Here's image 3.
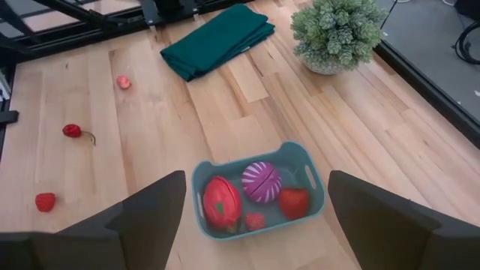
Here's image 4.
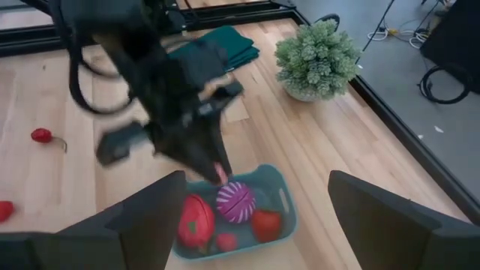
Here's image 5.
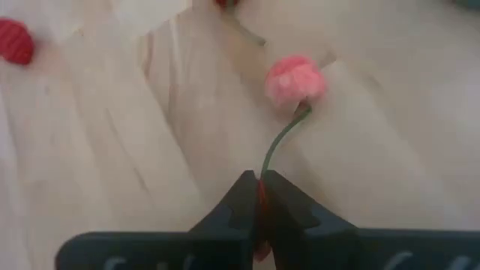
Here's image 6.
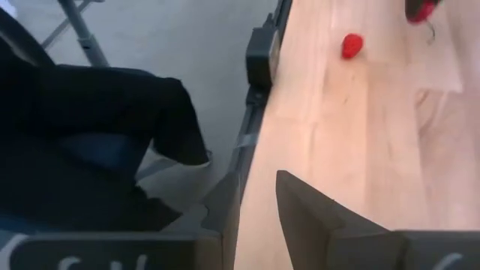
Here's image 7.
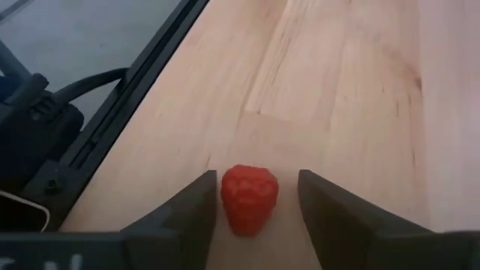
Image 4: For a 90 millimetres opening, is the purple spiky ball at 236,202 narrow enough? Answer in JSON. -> {"value": true}
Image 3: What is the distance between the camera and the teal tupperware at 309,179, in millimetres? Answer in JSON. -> {"value_mm": 319}
